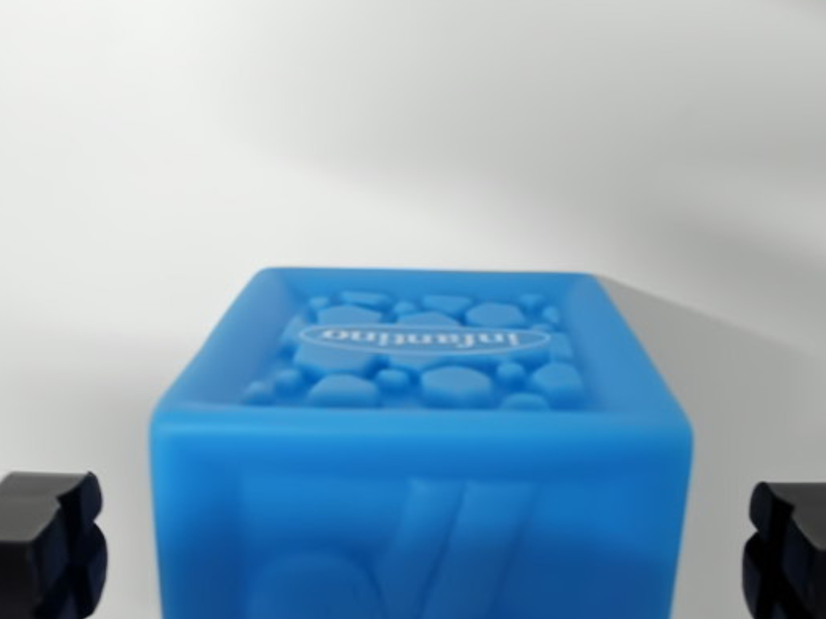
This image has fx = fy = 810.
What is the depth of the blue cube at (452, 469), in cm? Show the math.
True span ≈ 5.2 cm
Edges: (153, 469), (688, 469)
Span in the image = 688 - 153 = 535 px
Depth = focal length * true span / span in the image = 810 * 5.2 / 535 = 7.9 cm
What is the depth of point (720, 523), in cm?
13.7
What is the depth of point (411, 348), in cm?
9.7
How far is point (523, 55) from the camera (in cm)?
11.6
